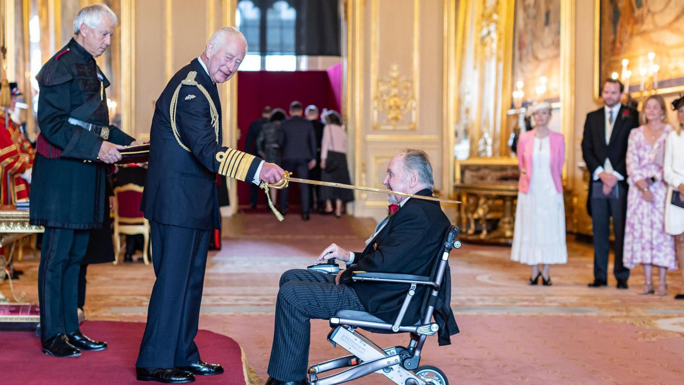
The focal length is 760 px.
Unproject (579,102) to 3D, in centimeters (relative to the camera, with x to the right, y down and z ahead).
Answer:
(292, -110, 929)

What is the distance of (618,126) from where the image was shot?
6.09 metres

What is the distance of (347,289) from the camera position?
300 centimetres

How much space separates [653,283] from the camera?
6.38 meters

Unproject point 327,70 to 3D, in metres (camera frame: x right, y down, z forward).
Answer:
(-0.29, -2.43, 15.13)

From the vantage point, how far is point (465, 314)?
16.3 ft

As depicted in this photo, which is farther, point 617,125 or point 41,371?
point 617,125

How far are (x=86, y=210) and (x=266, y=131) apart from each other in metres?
7.84

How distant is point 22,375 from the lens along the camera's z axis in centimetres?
315

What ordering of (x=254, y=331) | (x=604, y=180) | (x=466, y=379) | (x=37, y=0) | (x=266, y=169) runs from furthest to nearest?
1. (x=37, y=0)
2. (x=604, y=180)
3. (x=254, y=331)
4. (x=466, y=379)
5. (x=266, y=169)

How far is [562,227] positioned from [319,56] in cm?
854

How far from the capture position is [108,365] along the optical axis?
10.9 feet

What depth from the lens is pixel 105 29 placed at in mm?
3393

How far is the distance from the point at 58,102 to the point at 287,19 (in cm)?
1056

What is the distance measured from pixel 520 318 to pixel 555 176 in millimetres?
1643

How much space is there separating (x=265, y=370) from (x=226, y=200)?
4.78 metres

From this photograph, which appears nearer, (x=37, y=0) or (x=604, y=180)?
(x=604, y=180)

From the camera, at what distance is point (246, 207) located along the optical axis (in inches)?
492

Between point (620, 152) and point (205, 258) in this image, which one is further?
point (620, 152)

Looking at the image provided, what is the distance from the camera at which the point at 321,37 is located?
1330 centimetres

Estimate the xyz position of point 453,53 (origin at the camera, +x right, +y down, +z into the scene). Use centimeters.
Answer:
(159, -199, 1077)

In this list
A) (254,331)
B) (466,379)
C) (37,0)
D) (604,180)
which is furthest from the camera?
(37,0)

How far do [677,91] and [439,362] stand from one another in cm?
505
